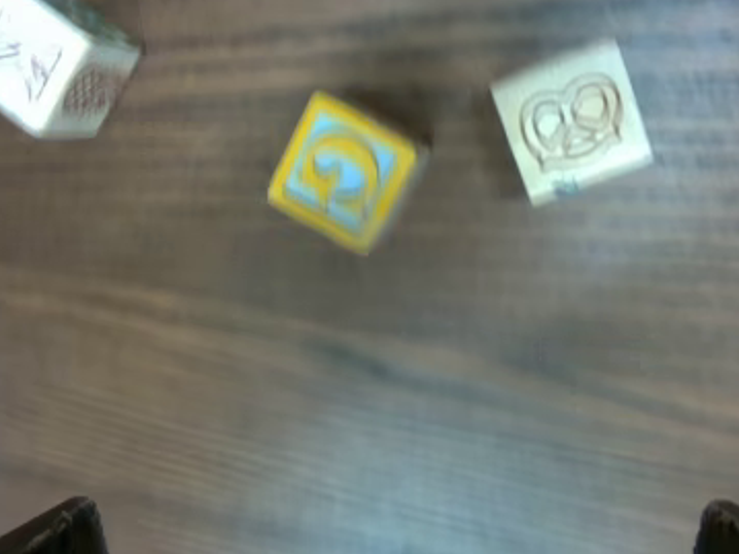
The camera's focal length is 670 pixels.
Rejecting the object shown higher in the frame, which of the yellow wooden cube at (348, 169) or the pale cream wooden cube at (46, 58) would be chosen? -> The yellow wooden cube
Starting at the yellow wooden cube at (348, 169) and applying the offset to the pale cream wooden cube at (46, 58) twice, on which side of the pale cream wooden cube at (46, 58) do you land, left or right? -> Left
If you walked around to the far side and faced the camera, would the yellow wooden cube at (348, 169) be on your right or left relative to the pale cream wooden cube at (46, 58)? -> Left
